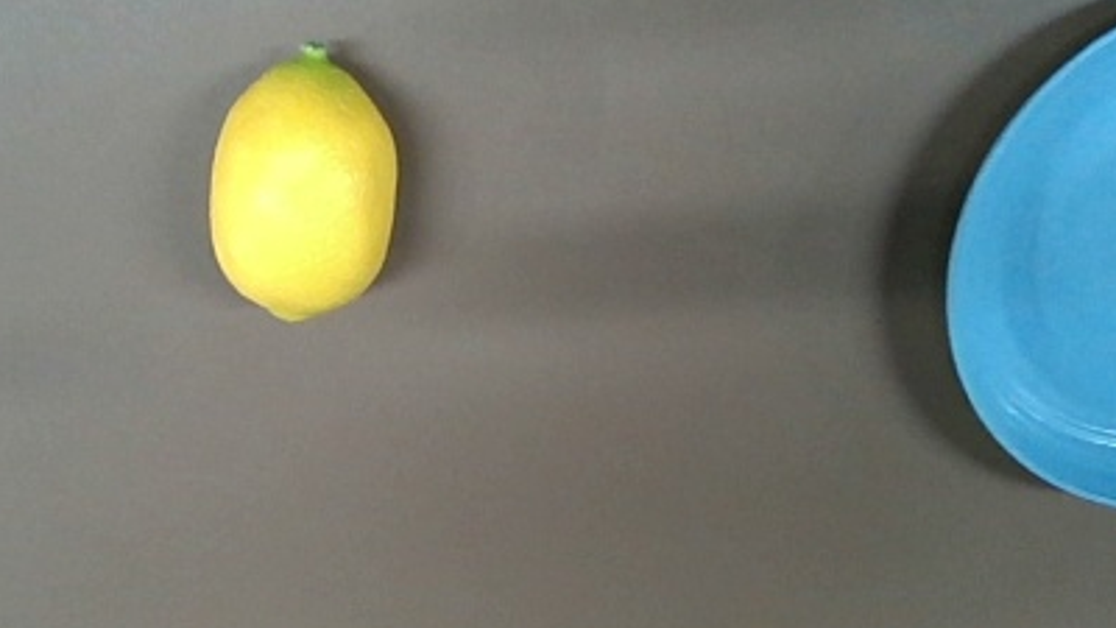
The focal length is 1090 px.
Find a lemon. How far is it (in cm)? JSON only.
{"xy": [305, 152], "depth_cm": 33.9}
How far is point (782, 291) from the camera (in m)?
0.411
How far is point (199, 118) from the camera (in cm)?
39.3
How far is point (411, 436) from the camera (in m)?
0.434
